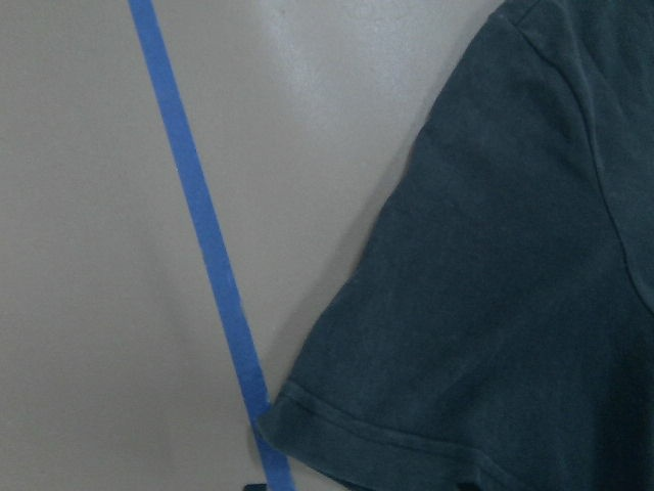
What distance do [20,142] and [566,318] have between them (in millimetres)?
255

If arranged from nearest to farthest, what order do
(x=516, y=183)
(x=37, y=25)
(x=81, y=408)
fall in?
(x=81, y=408), (x=37, y=25), (x=516, y=183)

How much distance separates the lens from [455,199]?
0.230 meters

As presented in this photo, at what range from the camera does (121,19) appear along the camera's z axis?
21.2 cm

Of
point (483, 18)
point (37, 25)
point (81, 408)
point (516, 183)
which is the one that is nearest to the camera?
point (81, 408)

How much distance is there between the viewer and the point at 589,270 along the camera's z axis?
0.237 m

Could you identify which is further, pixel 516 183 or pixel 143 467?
pixel 516 183

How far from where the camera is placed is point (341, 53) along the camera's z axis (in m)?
0.233

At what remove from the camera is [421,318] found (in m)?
0.214

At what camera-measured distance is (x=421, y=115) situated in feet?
0.778

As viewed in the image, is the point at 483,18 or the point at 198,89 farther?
the point at 483,18

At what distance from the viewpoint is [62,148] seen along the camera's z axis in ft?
0.642

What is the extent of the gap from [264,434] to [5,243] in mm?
126

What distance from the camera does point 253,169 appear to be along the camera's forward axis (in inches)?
8.35

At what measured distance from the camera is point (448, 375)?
21.0 centimetres

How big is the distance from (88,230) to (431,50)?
186mm

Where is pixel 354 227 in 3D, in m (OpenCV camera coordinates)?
(0.012, -0.010, 0.218)

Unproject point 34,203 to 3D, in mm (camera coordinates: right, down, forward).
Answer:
(-117, -18, 189)

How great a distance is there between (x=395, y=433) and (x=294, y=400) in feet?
0.150

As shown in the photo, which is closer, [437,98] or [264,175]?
[264,175]

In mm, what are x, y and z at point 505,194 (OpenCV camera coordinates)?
(88, -26, 235)

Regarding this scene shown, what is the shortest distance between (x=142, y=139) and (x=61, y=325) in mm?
83

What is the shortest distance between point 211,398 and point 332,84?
152 millimetres
